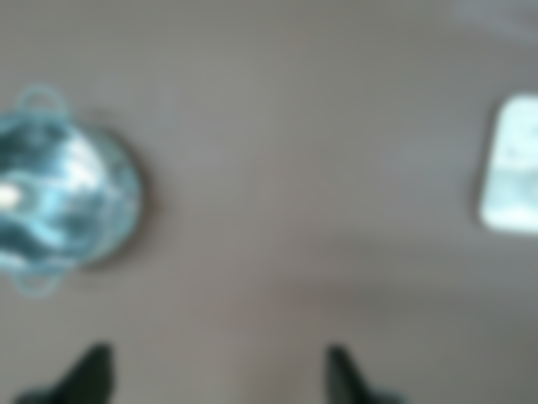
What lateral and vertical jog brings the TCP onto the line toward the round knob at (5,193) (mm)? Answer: left 301 millimetres, then up 80 millimetres
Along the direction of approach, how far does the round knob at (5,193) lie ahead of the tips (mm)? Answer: about 314 millimetres
